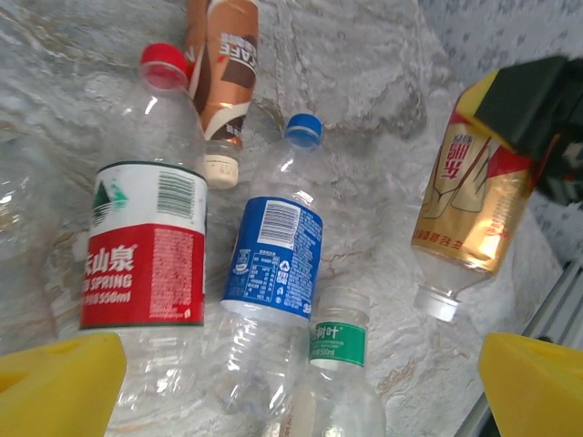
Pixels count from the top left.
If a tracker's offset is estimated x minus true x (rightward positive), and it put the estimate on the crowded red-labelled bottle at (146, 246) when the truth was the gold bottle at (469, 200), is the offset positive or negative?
negative
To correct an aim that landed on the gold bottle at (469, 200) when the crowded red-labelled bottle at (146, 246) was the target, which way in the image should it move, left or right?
left
